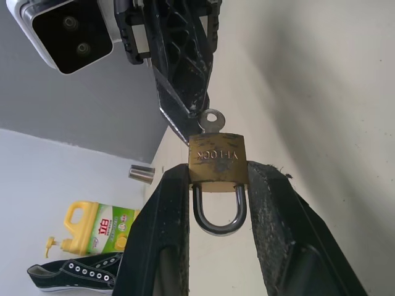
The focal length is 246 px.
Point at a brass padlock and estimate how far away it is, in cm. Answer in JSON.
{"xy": [216, 158], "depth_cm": 9.5}
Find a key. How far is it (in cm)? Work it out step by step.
Location: (211, 121)
Opposite edges: (198, 120), (224, 120)
Size in pixels = 224 - 198 = 26 px
Real size ≈ 1.2 cm
Distance from the camera = focal length × real size / size in pixels = 246 × 1.2 / 26 = 11.4 cm
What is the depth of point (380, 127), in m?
0.13
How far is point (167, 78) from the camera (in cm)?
11.1
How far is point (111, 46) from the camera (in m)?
0.15
